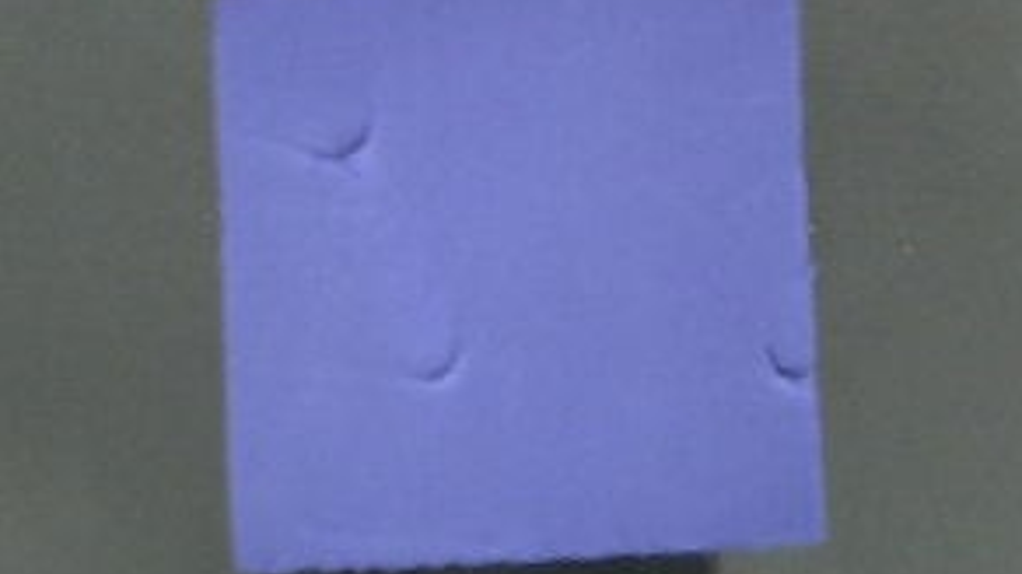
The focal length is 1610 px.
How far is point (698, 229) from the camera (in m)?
0.166
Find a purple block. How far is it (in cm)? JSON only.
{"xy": [526, 337], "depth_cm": 16.5}
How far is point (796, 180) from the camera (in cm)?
16.6
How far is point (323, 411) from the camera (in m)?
0.165
